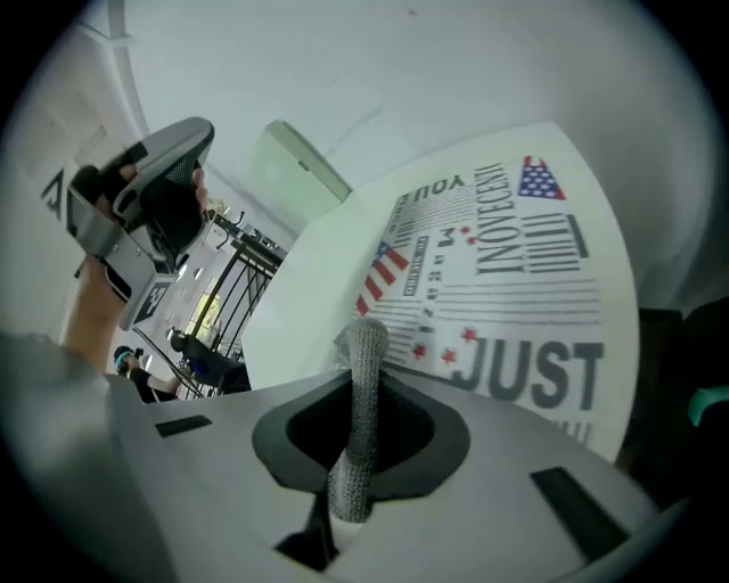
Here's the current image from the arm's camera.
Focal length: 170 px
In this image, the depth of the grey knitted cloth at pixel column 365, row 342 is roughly 99 mm.
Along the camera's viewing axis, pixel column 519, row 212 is 92 mm out.
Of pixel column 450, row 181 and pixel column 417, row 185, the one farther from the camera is pixel column 417, row 185.
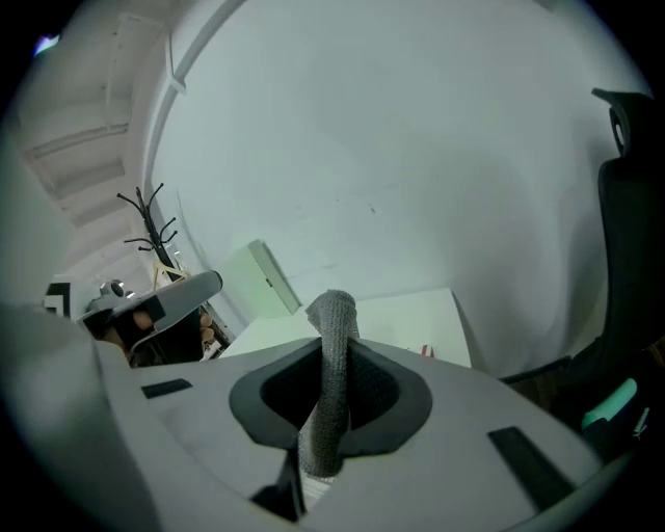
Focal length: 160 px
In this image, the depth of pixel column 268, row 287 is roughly 565 mm.
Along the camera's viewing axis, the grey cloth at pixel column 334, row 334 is 93 mm out.
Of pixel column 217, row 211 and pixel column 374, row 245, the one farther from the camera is pixel column 217, row 211.
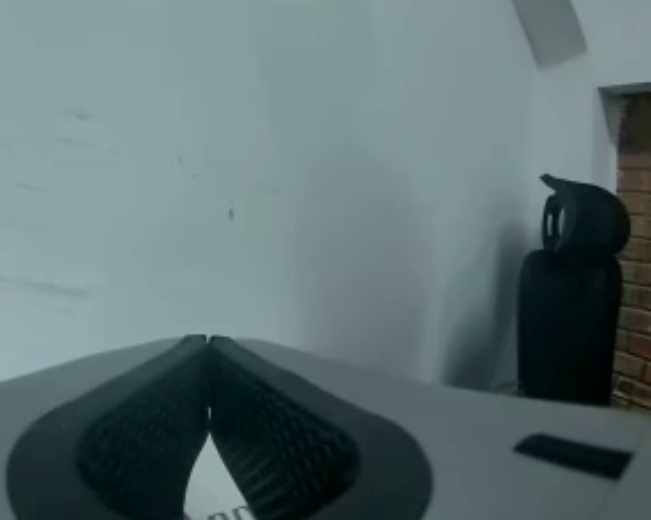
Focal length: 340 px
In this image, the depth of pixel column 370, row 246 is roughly 593 mm.
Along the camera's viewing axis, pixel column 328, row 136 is 493 mm out.
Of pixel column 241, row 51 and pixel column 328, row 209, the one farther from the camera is pixel column 328, row 209.
